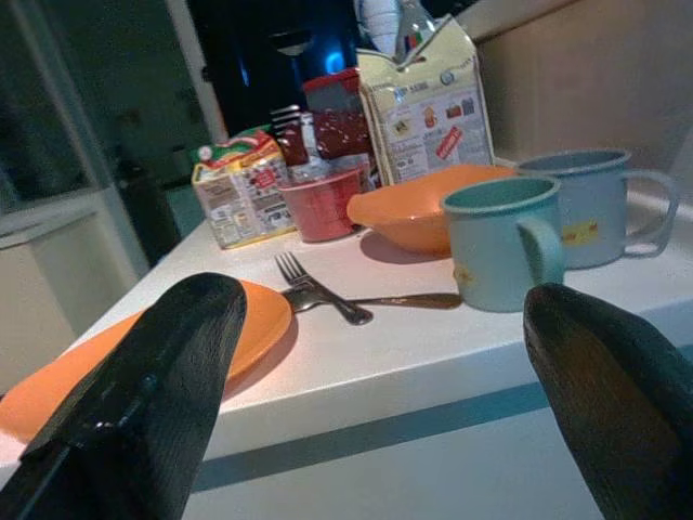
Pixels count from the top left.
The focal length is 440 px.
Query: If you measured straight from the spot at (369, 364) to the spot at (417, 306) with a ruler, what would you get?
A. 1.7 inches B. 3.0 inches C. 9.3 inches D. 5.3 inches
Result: B. 3.0 inches
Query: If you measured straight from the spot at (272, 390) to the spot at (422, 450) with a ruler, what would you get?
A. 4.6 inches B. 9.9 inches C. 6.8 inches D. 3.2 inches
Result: A. 4.6 inches
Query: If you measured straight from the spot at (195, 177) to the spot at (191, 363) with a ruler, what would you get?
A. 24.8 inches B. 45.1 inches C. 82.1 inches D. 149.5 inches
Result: A. 24.8 inches
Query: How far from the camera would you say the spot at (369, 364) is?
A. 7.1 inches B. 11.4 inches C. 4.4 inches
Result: B. 11.4 inches
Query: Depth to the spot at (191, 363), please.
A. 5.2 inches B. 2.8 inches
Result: B. 2.8 inches
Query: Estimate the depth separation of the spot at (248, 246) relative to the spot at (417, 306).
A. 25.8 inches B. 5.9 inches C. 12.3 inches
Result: C. 12.3 inches
